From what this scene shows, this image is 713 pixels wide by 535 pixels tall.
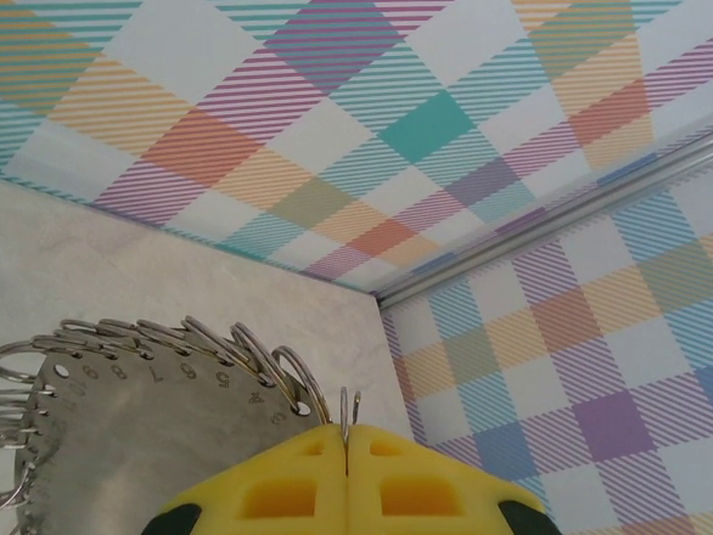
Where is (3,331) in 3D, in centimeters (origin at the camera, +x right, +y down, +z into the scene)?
(-28.3, 5.1, 37.1)

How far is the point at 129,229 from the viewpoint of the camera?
520mm

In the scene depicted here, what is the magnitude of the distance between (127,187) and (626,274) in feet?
2.389

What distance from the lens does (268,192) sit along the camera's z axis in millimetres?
575

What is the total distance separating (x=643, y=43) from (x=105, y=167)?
56.6cm

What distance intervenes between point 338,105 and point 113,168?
23.4cm

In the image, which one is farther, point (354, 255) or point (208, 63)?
point (354, 255)

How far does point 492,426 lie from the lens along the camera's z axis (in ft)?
2.729

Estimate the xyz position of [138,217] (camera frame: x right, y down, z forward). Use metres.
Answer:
(-0.255, -0.059, 0.549)

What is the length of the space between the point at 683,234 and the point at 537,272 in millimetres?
220

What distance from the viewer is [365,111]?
0.492m

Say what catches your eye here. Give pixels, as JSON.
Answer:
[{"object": "small ring", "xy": [349, 405]}, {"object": "grey metal plate", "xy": [145, 404]}]

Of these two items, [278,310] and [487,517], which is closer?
[487,517]

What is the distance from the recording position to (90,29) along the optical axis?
34.1 centimetres

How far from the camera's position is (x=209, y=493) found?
0.216ft

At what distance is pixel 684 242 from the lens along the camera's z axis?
2.390 ft

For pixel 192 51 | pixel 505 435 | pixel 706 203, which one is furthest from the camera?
pixel 505 435

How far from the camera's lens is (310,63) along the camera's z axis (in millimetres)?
421
